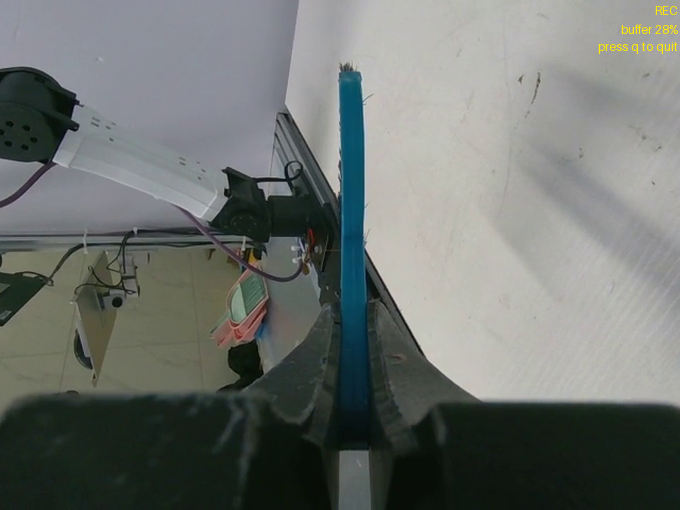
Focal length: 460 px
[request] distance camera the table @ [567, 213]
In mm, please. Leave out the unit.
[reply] 249
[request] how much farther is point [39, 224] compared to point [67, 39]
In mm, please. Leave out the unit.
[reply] 178
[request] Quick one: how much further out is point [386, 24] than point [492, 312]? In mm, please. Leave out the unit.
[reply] 142
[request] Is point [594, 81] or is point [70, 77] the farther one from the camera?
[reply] point [70, 77]
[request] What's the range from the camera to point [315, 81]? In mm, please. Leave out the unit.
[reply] 673
